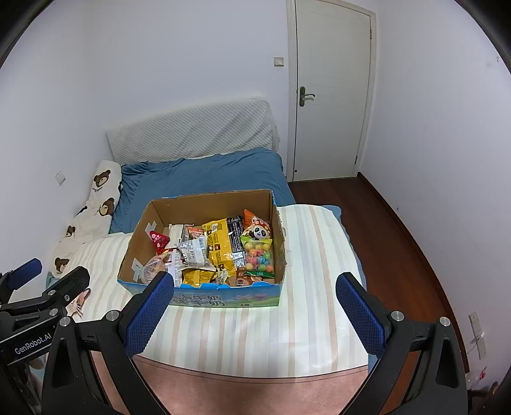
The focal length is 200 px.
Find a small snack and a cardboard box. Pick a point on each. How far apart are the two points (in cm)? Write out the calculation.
Small snack: pixel (256, 228), depth ≈ 49.6 cm
Cardboard box: pixel (197, 209), depth ≈ 55.3 cm
Difference across the image ≈ 17.5 cm
Depth difference = 55.3 − 49.6 = 5.7 cm
Distance = √(difference across the image² + depth difference²) = √(17.5² + 5.7²) = 18.4 cm
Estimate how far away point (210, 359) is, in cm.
33.4
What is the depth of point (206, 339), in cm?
36.8
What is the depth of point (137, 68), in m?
1.176
